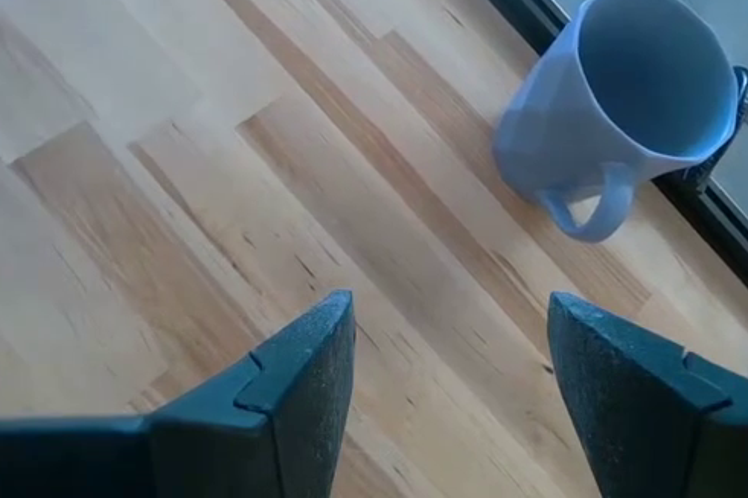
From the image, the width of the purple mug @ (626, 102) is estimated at 0.080 m.
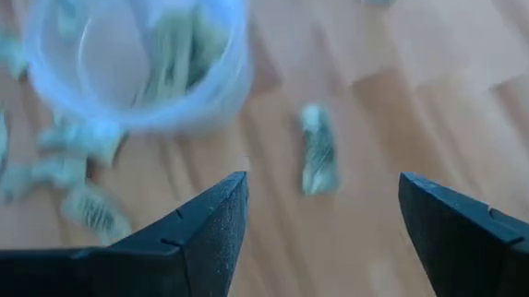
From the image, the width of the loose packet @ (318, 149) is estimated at 0.020 m.
